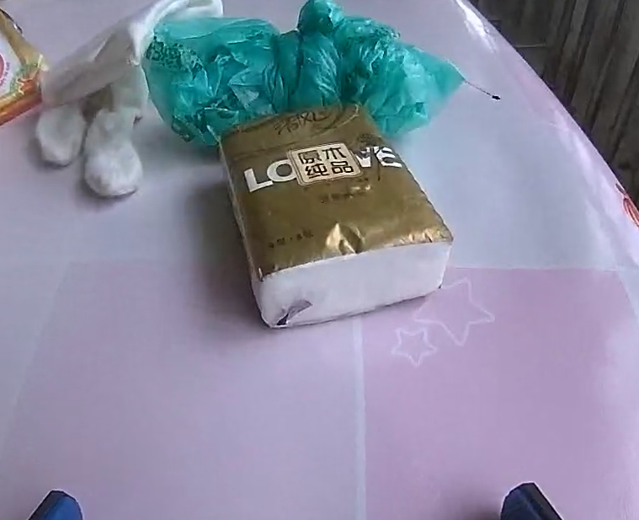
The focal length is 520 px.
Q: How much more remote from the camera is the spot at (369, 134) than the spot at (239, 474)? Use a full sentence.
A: The extra depth of the spot at (369, 134) over the spot at (239, 474) is 0.051m.
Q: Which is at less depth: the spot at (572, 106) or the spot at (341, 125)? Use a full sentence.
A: Between the spot at (341, 125) and the spot at (572, 106), the nearer to the camera turns out to be the spot at (341, 125).
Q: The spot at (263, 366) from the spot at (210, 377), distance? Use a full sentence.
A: Taking depth into account, the spot at (263, 366) and the spot at (210, 377) are 0.015m apart.
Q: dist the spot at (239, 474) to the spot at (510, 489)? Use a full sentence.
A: Taking depth into account, the spot at (239, 474) and the spot at (510, 489) are 0.067m apart.
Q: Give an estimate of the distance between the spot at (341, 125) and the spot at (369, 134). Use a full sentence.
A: The vector from the spot at (341, 125) to the spot at (369, 134) has a length of 0.010m.
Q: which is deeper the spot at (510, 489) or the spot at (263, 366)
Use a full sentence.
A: Measured from the camera, the farther of the spot at (510, 489) and the spot at (263, 366) is the spot at (263, 366).
